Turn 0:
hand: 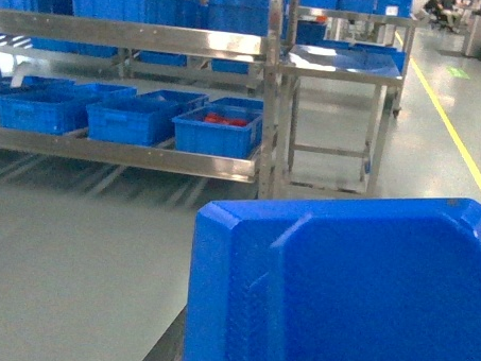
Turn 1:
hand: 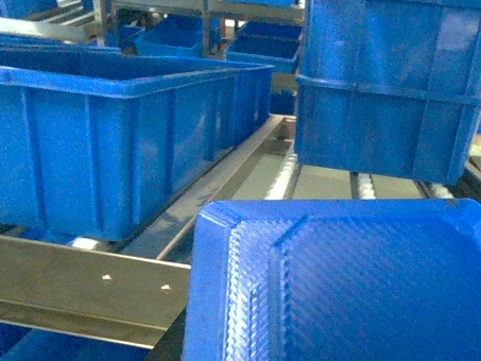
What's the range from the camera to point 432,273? 0.06 metres.
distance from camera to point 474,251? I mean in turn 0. 0.06 metres.
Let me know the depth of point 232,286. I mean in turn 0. 0.06 metres.
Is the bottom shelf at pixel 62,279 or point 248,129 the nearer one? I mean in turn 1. The bottom shelf at pixel 62,279.
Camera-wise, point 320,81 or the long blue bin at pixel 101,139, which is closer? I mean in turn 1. The long blue bin at pixel 101,139.
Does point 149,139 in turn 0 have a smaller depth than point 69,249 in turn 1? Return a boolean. False
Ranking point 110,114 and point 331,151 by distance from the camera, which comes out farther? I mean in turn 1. Point 331,151.
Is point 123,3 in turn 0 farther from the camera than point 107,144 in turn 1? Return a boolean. True
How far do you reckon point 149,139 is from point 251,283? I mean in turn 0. 2.12 metres.
